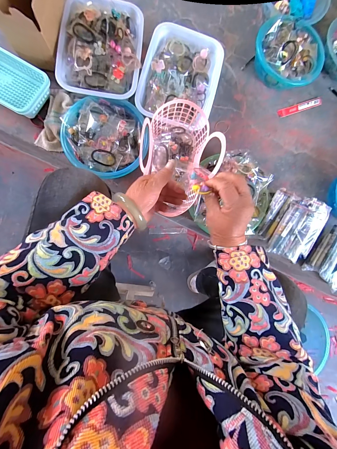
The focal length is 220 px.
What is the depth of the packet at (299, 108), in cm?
74.1
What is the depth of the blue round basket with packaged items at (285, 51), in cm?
69.2
